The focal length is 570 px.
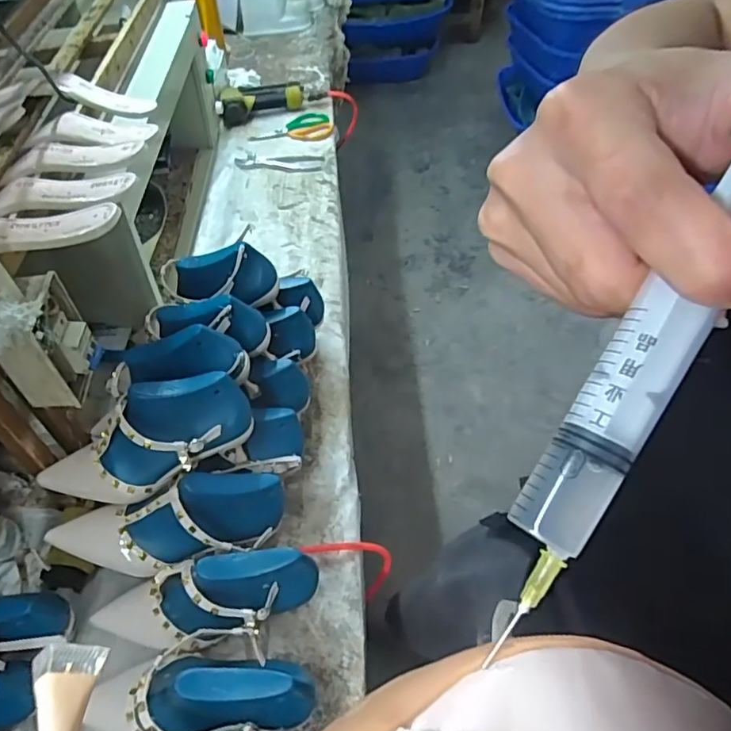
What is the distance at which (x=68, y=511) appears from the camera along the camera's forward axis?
2.230 ft

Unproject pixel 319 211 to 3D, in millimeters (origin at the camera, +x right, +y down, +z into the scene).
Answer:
(-102, -297, 1080)

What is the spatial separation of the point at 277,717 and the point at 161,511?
22.6 cm

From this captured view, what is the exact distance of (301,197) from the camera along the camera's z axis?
1.10 meters

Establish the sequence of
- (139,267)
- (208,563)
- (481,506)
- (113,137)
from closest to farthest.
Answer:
(208,563) → (113,137) → (139,267) → (481,506)

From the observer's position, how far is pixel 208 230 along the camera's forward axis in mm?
1026

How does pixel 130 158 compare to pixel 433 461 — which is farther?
pixel 433 461

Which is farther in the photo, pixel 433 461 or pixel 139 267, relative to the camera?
pixel 433 461

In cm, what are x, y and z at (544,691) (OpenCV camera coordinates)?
(4.7, 9.0, 16.8)

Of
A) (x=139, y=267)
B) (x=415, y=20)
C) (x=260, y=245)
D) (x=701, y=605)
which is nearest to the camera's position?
(x=701, y=605)

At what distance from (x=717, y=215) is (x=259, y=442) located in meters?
0.56

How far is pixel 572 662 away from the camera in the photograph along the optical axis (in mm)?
176

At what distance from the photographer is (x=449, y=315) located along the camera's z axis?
1767mm

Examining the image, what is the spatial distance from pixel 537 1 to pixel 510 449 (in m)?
1.50

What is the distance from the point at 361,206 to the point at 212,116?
0.90m

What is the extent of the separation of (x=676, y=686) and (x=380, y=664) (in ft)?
3.54

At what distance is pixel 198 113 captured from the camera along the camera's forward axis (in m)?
1.13

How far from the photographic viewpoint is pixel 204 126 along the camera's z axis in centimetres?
116.6

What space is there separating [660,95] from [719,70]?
0.056ft

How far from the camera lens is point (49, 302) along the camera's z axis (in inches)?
21.24

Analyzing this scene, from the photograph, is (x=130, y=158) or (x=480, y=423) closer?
(x=130, y=158)

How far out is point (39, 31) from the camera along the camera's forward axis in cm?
86.7

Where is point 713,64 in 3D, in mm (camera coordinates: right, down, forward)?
(103, -93, 193)
